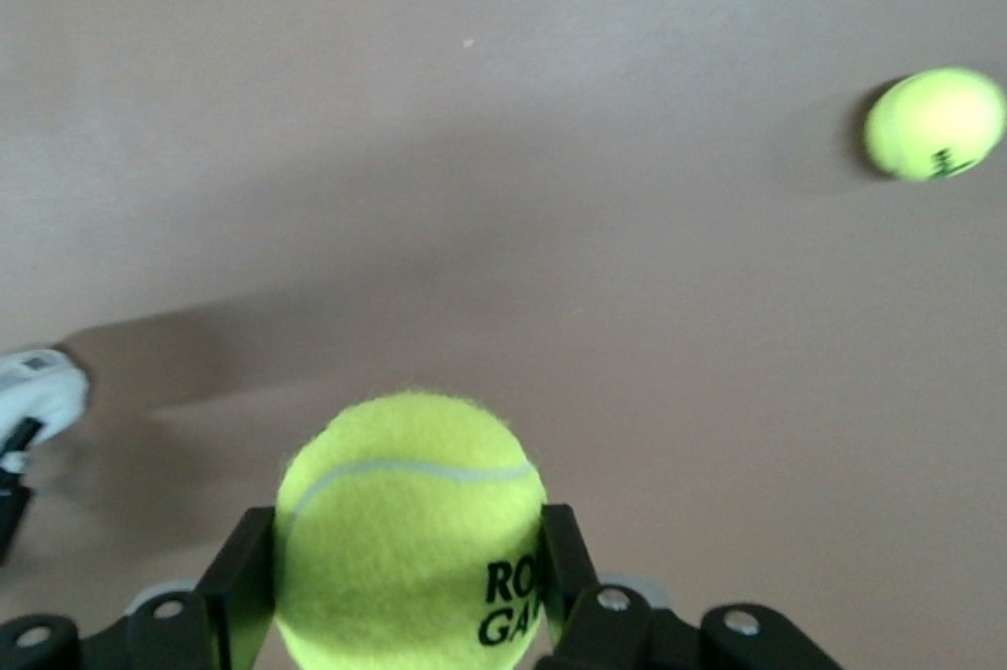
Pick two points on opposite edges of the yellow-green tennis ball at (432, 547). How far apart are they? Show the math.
Physical size ≈ 5.4 cm
Edge pixels: (276, 547), (537, 547)
Size in the image = 537 - 276 = 261 px
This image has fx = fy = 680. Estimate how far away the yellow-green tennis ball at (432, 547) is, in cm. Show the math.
Distance from the camera = focal length · physical size / size in the image = 680 · 5.4 / 261 = 14.1 cm
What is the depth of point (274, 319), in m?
0.543
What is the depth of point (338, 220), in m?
0.513
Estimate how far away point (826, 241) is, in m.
0.476
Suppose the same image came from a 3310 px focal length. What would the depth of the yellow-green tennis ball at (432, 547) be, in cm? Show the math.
Distance from the camera = focal length · physical size / size in the image = 3310 · 5.4 / 261 = 68.5 cm
